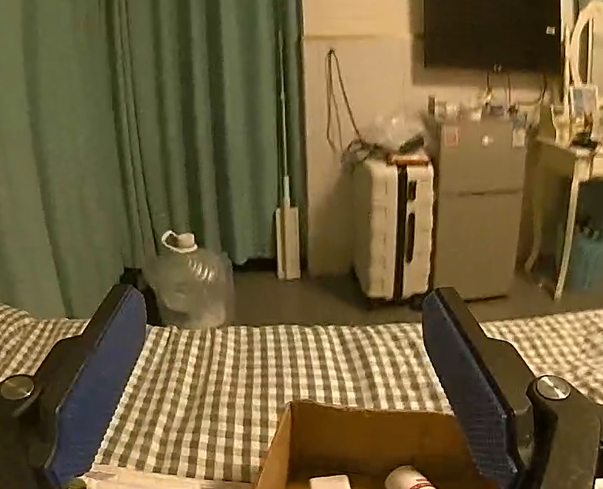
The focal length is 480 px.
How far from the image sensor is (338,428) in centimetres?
42.1

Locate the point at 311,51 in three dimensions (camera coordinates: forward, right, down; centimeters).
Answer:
(204.3, 4.9, -87.5)

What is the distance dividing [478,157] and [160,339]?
1561 millimetres

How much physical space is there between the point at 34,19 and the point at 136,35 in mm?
745

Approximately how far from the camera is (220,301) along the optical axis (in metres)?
1.783

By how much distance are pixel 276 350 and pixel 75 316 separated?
4.497 feet

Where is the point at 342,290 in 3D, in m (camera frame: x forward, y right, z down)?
(2.273, 0.197, 0.224)

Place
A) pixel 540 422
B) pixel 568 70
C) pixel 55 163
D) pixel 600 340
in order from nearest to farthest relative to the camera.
pixel 540 422 < pixel 600 340 < pixel 55 163 < pixel 568 70

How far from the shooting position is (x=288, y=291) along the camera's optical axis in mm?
2288

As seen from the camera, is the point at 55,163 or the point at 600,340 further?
the point at 55,163

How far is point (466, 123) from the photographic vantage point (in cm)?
177.4

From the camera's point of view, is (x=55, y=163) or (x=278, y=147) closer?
(x=55, y=163)

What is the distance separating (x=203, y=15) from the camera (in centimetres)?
199.9

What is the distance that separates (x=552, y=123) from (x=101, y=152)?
81.78 inches

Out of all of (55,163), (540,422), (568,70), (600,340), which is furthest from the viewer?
(568,70)

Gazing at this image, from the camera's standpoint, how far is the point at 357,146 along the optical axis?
213.9cm

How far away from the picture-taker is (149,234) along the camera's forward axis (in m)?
2.345

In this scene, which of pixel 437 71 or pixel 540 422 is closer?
pixel 540 422

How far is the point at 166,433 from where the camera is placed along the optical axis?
1.594 feet

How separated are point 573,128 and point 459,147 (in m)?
0.620

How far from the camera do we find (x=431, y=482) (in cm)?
43.4

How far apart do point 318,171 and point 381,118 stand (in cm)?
39.6

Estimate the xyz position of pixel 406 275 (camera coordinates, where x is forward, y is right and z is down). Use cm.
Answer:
(196.9, 44.1, 13.6)
